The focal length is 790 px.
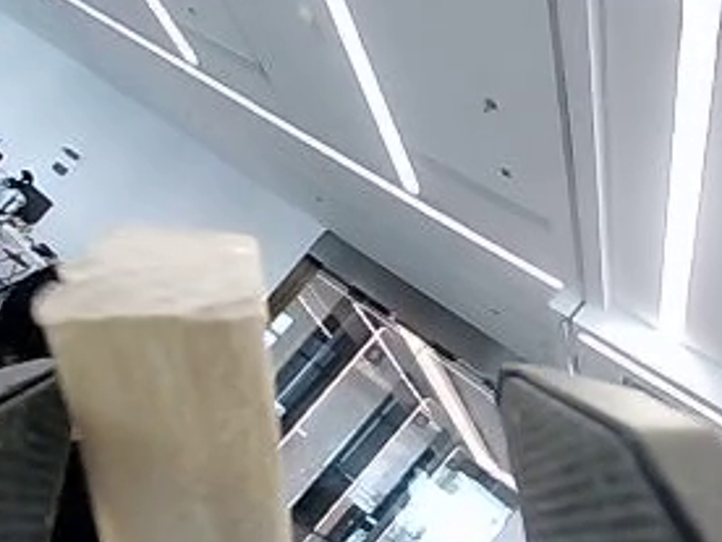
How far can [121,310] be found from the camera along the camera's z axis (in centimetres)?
8.3

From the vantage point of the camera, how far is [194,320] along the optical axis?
3.20 inches

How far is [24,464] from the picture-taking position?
7.9 centimetres

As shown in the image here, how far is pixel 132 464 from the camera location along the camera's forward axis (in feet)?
0.281

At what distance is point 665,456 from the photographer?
0.071 metres

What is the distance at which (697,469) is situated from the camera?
70 mm

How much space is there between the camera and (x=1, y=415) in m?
0.075

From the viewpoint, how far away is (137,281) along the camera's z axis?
89 mm

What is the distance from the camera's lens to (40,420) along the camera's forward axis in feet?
0.273
